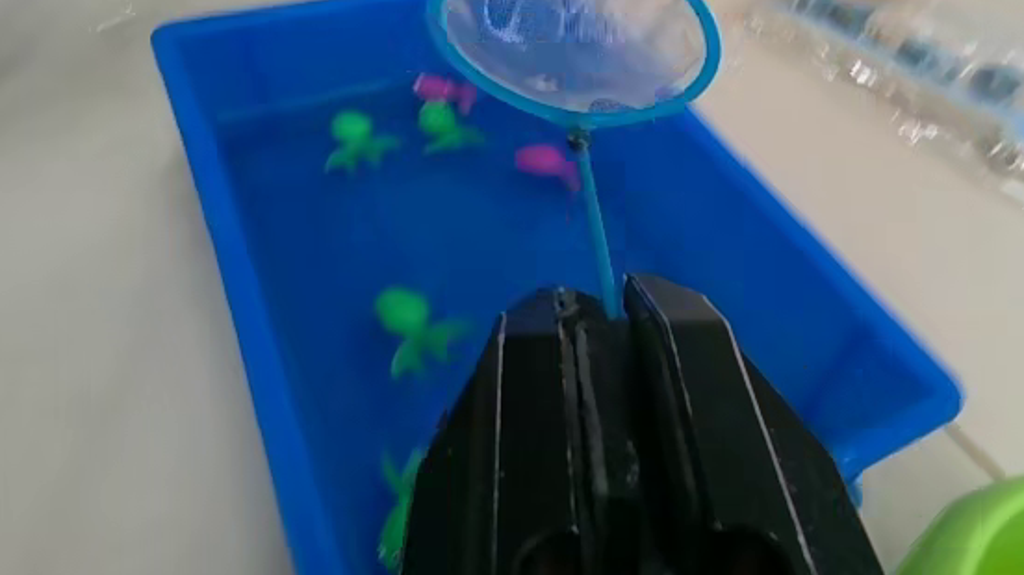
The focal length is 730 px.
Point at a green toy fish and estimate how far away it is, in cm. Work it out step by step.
Position in the image: (440, 123)
Opposite edges: (446, 102), (453, 150)
Apparent size = √((453 − 446)² + (150 − 102)²) = 49 px
Physical size ≈ 2.3 cm
Distance from the camera = focal length × physical size ÷ apparent size = 730 × 2.3 ÷ 49 = 34.3 cm
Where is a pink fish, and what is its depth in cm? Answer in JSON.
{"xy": [431, 86], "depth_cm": 35.2}
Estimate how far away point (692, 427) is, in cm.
6.2
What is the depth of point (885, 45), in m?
0.471
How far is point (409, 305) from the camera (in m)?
0.276
